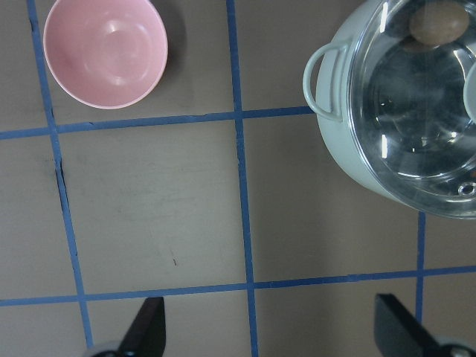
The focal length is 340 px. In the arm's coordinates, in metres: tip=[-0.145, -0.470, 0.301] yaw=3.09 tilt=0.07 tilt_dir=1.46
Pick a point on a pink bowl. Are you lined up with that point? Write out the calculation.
Pink bowl: at (106, 47)
Going straight down, the gripper lands at: (250, 182)
Offset right in the picture ≈ -0.171 m
Offset up in the picture ≈ 0.169 m
Picture right, in the arm's axes = (cos(yaw), sin(yaw)) = (cos(3.09), sin(3.09)) = (-0.999, 0.052)
Picture up, in the arm's axes = (-sin(yaw), cos(yaw)) = (-0.052, -0.999)
Move = offset right · picture right + offset up · picture up = -0.171 · (-0.999, 0.052) + 0.169 · (-0.052, -0.999) = (0.162, -0.178) m
Target = tip + move = (-0.145, -0.470) + (0.162, -0.178) = (0.017, -0.648) m
Distance to move = √(0.162² + (-0.178)²) = 0.241 m
Lined up (within 0.02 m)? 0.241 ≥ 0.02, so no
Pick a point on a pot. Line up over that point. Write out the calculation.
Pot: at (392, 102)
Going straight down, the gripper lands at: (250, 182)
Offset right in the picture ≈ 0.166 m
Offset up in the picture ≈ 0.101 m
Picture right, in the arm's axes = (cos(yaw), sin(yaw)) = (cos(3.09), sin(3.09)) = (-0.999, 0.052)
Picture up, in the arm's axes = (-sin(yaw), cos(yaw)) = (-0.052, -0.999)
Move = offset right · picture right + offset up · picture up = 0.166 · (-0.999, 0.052) + 0.101 · (-0.052, -0.999) = (-0.171, -0.092) m
Target = tip + move = (-0.145, -0.470) + (-0.171, -0.092) = (-0.316, -0.562) m
Distance to move = √((-0.171)² + (-0.092)²) = 0.194 m
Lined up already (within 0.02 m)? 0.194 ≥ 0.02, so no
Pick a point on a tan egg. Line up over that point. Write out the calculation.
Tan egg: at (439, 22)
Going straight down, the gripper lands at: (250, 182)
Offset right in the picture ≈ 0.191 m
Offset up in the picture ≈ 0.178 m
Picture right, in the arm's axes = (cos(yaw), sin(yaw)) = (cos(3.09), sin(3.09)) = (-0.999, 0.052)
Picture up, in the arm's axes = (-sin(yaw), cos(yaw)) = (-0.052, -0.999)
Move = offset right · picture right + offset up · picture up = 0.191 · (-0.999, 0.052) + 0.178 · (-0.052, -0.999) = (-0.200, -0.168) m
Target = tip + move = (-0.145, -0.470) + (-0.200, -0.168) = (-0.345, -0.638) m
Distance to move = √((-0.200)² + (-0.168)²) = 0.261 m
Lined up already (within 0.02 m)? 0.261 ≥ 0.02, so no
